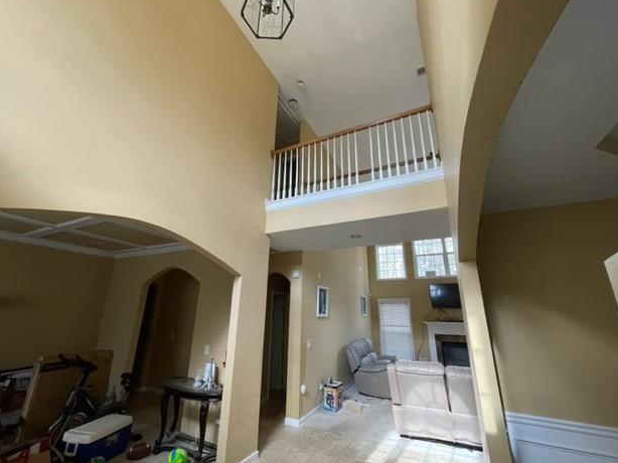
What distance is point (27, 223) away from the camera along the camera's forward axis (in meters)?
3.42

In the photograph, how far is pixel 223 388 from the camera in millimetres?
2847

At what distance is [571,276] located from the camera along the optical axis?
244 centimetres

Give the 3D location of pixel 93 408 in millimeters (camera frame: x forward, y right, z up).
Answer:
(3274, -2664, -2176)

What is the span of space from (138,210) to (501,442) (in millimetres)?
3398

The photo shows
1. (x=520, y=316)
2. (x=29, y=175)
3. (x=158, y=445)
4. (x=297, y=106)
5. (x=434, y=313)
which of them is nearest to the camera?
(x=29, y=175)

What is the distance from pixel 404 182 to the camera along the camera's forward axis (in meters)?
3.12

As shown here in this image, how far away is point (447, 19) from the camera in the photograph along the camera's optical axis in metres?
1.18

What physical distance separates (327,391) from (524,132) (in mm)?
4565

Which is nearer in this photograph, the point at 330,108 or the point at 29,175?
the point at 29,175

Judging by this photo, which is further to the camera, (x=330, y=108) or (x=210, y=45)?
(x=330, y=108)

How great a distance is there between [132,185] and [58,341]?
3954mm

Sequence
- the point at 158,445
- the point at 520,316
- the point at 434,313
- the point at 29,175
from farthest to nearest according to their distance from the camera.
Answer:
the point at 434,313
the point at 158,445
the point at 520,316
the point at 29,175

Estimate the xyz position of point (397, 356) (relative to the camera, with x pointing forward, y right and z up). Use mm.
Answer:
(7732, 2535, -3612)

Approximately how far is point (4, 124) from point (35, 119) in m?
0.16

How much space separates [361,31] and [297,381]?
5.27m

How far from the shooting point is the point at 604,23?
0.96 metres

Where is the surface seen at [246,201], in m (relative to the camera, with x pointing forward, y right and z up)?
(3.45, -0.82, 0.39)

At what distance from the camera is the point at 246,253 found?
130 inches

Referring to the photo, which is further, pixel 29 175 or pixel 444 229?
pixel 444 229

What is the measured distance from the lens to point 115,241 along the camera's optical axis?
424 cm

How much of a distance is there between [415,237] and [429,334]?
518 centimetres

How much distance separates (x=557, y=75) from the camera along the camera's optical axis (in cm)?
118
